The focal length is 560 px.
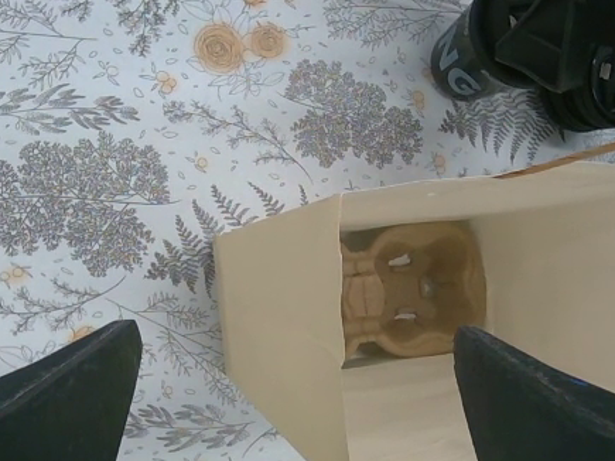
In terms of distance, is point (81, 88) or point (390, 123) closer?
point (81, 88)

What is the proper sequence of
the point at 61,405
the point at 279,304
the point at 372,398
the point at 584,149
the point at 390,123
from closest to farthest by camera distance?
the point at 61,405 → the point at 279,304 → the point at 372,398 → the point at 390,123 → the point at 584,149

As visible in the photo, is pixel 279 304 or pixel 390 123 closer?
pixel 279 304

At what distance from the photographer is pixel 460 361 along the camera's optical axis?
0.470 feet

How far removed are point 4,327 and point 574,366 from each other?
393 millimetres

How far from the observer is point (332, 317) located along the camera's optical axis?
19.5 centimetres

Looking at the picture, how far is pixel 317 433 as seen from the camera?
0.702 ft

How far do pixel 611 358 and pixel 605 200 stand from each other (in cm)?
9.4

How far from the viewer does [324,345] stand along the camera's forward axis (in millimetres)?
204

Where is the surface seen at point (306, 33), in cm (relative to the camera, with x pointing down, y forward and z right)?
(-16.4, 47.6, -0.1)

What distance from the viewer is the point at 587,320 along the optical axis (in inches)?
13.66

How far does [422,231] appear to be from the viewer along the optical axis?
1.517 ft

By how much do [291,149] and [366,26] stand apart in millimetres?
131

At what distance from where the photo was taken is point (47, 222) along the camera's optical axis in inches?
15.85

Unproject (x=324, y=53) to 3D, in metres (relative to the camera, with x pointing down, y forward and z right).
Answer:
(-0.149, 0.480, 0.014)

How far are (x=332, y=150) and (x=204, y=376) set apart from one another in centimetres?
21.4

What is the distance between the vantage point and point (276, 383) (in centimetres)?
27.3

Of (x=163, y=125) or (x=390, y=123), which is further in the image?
(x=390, y=123)

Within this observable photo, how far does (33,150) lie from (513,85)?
14.07 inches

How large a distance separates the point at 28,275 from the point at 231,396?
0.177m

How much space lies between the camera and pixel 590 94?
478mm

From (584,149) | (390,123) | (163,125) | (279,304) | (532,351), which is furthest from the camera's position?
(584,149)

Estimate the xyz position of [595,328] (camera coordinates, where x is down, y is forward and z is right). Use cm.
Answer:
(6.1, 34.0, 17.9)
